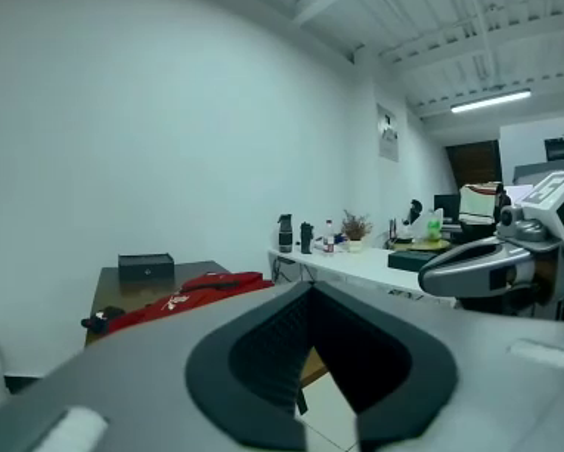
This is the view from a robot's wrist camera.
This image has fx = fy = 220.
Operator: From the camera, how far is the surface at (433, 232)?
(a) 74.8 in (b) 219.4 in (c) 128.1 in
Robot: a
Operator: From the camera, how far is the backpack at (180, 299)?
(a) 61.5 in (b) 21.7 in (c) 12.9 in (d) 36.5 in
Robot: b
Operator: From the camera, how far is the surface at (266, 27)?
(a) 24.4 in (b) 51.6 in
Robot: b
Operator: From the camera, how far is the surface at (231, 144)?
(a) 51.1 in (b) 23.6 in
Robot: a
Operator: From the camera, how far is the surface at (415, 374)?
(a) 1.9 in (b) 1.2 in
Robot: a
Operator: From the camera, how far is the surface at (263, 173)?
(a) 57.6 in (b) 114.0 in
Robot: a
